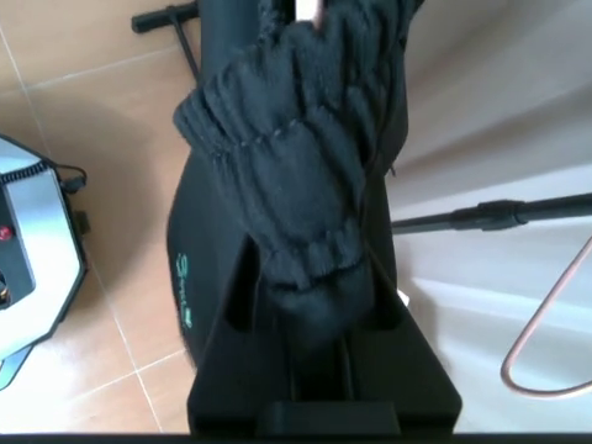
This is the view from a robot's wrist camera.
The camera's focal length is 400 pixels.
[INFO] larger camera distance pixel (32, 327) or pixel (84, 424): pixel (84, 424)
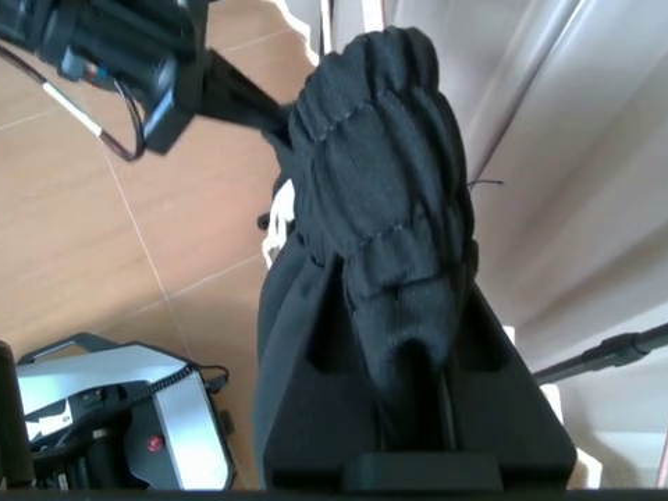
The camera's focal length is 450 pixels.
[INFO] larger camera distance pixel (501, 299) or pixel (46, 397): pixel (501, 299)
